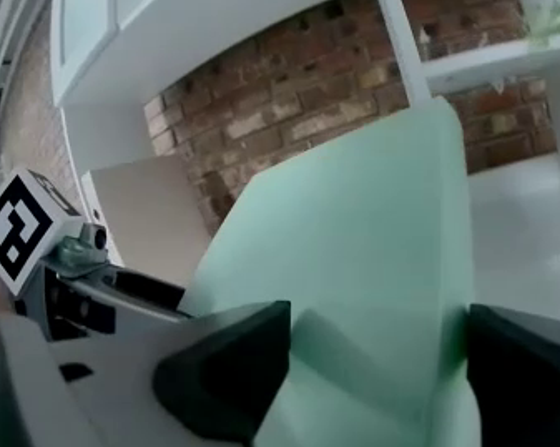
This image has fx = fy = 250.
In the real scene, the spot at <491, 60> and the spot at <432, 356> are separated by 257 millimetres, point to point.
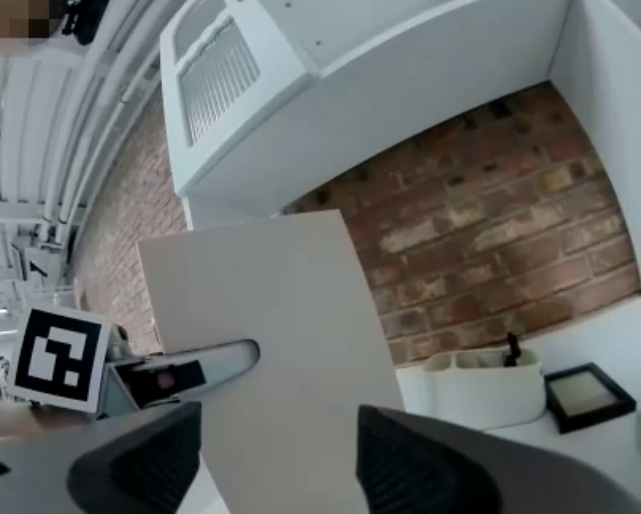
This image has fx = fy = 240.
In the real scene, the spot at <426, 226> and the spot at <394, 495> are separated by 513 millimetres, point to point.
